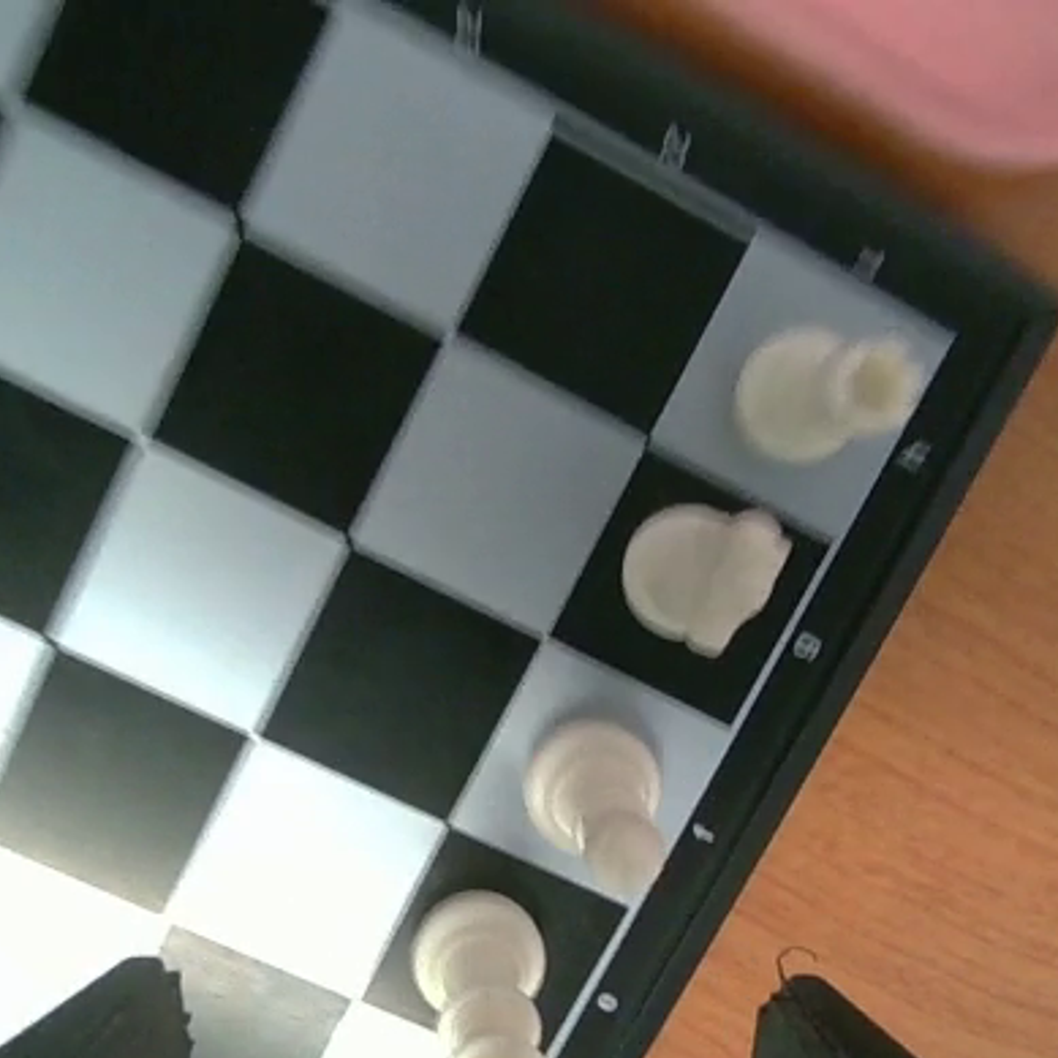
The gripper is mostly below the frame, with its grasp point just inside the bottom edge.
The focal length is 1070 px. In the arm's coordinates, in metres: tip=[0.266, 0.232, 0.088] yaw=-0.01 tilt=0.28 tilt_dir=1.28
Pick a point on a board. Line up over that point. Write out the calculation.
Board: at (150, 414)
Where the gripper would land: (449, 798)
Offset right in the picture ~ -0.041 m
Offset up in the picture ~ 0.056 m
Picture right, in the arm's axes = (cos(yaw), sin(yaw)) = (cos(-0.01), sin(-0.01)) = (1.000, -0.010)
Picture up, in the arm's axes = (-sin(yaw), cos(yaw)) = (0.010, 1.000)
Move = offset right * picture right + offset up * picture up = -0.041 * (1.000, -0.010) + 0.056 * (0.010, 1.000) = (-0.040, 0.056) m
Goal = tip + move = (0.266, 0.232) + (-0.040, 0.056) = (0.226, 0.288) m
Distance to move = sqrt((-0.040)**2 + 0.056**2) = 0.069 m
Lined up to begin with (within 0.02 m)? 0.069 >= 0.02, so no
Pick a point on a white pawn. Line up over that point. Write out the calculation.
White pawn: at (477, 945)
Where the gripper would land: (449, 798)
Offset right in the picture ~ 0.004 m
Offset up in the picture ~ -0.018 m
Picture right, in the arm's axes = (cos(yaw), sin(yaw)) = (cos(-0.01), sin(-0.01)) = (1.000, -0.010)
Picture up, in the arm's axes = (-sin(yaw), cos(yaw)) = (0.010, 1.000)
Move = offset right * picture right + offset up * picture up = 0.004 * (1.000, -0.010) + (-0.018) * (0.010, 1.000) = (0.004, -0.018) m
Goal = tip + move = (0.266, 0.232) + (0.004, -0.018) = (0.270, 0.214) m
Distance to move = sqrt(0.004**2 + (-0.018)**2) = 0.018 m
Lined up to begin with (within 0.02 m)? 0.018 < 0.02, so yes
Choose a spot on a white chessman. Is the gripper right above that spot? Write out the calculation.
White chessman: at (814, 393)
Where the gripper would land: (449, 798)
Offset right in the picture ~ 0.044 m
Offset up in the picture ~ 0.058 m
Picture right, in the arm's axes = (cos(yaw), sin(yaw)) = (cos(-0.01), sin(-0.01)) = (1.000, -0.010)
Picture up, in the arm's axes = (-sin(yaw), cos(yaw)) = (0.010, 1.000)
Move = offset right * picture right + offset up * picture up = 0.044 * (1.000, -0.010) + 0.058 * (0.010, 1.000) = (0.045, 0.058) m
Goal = tip + move = (0.266, 0.232) + (0.045, 0.058) = (0.311, 0.290) m
Distance to move = sqrt(0.045**2 + 0.058**2) = 0.073 m
Lined up (within 0.02 m)? 0.073 >= 0.02, so no
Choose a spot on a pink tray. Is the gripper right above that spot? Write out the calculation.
Pink tray: at (1002, 82)
Where the gripper would land: (449, 798)
Offset right in the picture ~ 0.084 m
Offset up in the picture ~ 0.107 m
Picture right, in the arm's axes = (cos(yaw), sin(yaw)) = (cos(-0.01), sin(-0.01)) = (1.000, -0.010)
Picture up, in the arm's axes = (-sin(yaw), cos(yaw)) = (0.010, 1.000)
Move = offset right * picture right + offset up * picture up = 0.084 * (1.000, -0.010) + 0.107 * (0.010, 1.000) = (0.085, 0.106) m
Goal = tip + move = (0.266, 0.232) + (0.085, 0.106) = (0.351, 0.338) m
Distance to move = sqrt(0.085**2 + 0.106**2) = 0.136 m
Lined up (within 0.02 m)? 0.136 >= 0.02, so no
